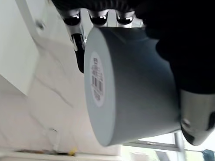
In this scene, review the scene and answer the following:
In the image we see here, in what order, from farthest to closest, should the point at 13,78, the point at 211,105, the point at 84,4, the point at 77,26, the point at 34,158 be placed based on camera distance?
the point at 13,78 > the point at 34,158 > the point at 77,26 > the point at 84,4 > the point at 211,105

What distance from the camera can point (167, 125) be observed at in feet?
0.249

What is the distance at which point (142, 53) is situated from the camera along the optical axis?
7.4 cm

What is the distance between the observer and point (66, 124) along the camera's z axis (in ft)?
5.152

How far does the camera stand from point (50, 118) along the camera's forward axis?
157.2 centimetres

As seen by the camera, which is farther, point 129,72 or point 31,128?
point 31,128

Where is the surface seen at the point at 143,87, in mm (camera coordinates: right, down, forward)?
(19, 4, 70)

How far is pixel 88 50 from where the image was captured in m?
0.110

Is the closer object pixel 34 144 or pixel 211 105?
pixel 211 105

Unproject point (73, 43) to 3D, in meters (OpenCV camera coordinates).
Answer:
(-0.034, -0.038, 0.146)

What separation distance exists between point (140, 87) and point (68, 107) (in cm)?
167.9

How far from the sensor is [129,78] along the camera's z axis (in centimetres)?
6.9

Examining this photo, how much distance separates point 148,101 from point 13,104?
1.831 metres

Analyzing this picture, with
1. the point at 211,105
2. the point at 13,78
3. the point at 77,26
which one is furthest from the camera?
the point at 13,78

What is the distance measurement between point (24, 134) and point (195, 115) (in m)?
1.756

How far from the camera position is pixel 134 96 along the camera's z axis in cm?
6.9

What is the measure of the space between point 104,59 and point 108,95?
0.022 meters

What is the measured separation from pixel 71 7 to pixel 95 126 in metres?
0.080

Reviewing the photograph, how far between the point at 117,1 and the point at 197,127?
7.8cm

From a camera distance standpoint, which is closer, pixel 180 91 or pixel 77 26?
pixel 180 91

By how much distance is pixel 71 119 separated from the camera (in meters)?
1.601

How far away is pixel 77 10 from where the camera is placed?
118mm

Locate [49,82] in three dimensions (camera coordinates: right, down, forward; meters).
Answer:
(-0.698, 0.031, 1.723)
